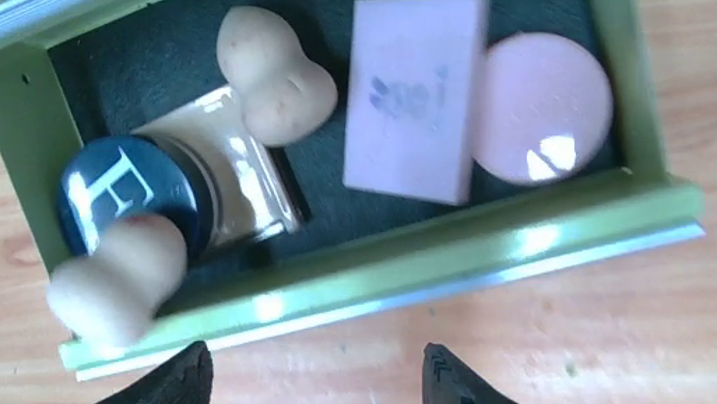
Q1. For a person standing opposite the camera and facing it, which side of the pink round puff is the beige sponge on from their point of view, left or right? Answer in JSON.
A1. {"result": "right"}

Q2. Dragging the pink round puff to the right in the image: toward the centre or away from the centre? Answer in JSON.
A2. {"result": "away from the centre"}

